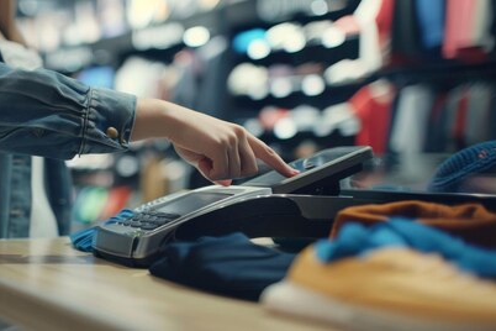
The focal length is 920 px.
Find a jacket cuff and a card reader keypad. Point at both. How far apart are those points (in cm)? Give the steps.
Jacket cuff: at (107, 121), depth ~ 94.6 cm
Card reader keypad: at (149, 220), depth ~ 96.2 cm
Difference across the image ~ 11.1 cm
Depth difference = 96.2 - 94.6 = 1.6 cm
Straight-line distance = sqrt(difference across the image**2 + depth difference**2) = sqrt(11.1**2 + 1.6**2) = 11.2 cm
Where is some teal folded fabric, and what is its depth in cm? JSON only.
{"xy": [89, 232], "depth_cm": 108.3}
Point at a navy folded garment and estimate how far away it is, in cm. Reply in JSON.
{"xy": [223, 266], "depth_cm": 79.9}
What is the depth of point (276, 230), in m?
0.979
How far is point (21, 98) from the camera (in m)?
0.920
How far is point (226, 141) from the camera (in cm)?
95.9
